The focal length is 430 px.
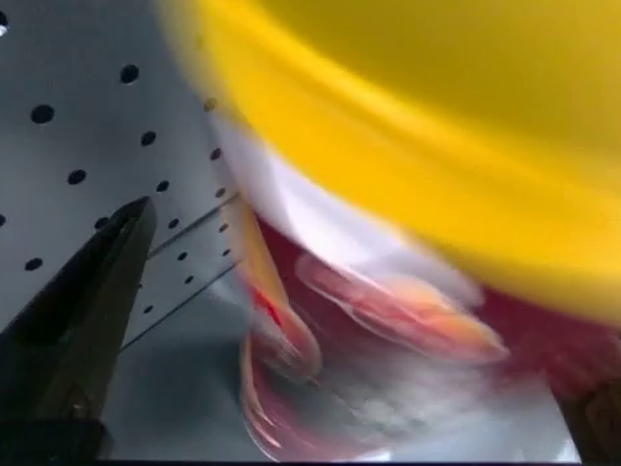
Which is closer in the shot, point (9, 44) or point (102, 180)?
point (9, 44)

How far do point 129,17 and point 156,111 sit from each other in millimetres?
31

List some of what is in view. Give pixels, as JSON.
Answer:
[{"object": "can", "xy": [434, 313]}]

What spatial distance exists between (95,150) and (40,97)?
0.03 m

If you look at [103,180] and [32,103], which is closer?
[32,103]

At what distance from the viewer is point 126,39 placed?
4.63 inches

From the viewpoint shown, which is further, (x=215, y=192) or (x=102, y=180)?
(x=215, y=192)

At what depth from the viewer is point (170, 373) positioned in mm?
209

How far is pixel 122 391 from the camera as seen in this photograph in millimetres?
198

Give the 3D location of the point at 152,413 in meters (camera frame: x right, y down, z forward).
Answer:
(-0.075, 0.086, 0.200)

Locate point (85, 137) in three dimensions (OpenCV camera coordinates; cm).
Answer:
(-6.7, -2.9, 12.6)

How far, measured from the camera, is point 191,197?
17.9cm

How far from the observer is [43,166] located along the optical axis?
0.397ft

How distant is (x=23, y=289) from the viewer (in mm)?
142

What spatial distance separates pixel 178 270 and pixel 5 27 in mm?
129

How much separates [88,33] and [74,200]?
0.173 feet

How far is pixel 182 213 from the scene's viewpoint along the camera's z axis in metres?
0.18

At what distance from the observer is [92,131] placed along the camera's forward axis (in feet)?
0.42
